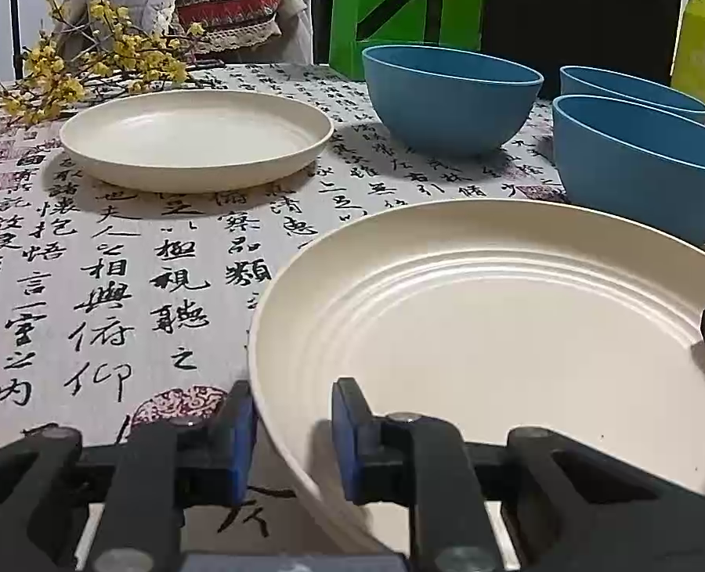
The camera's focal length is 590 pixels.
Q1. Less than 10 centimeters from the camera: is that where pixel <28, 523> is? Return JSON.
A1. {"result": true}

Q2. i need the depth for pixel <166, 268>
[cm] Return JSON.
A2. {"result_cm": 28.2}

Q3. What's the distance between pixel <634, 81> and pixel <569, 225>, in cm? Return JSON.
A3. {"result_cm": 38.9}

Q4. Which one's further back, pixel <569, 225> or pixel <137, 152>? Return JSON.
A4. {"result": "pixel <137, 152>"}

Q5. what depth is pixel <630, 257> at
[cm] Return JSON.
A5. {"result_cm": 24.2}

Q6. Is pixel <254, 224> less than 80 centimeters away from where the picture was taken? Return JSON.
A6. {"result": true}

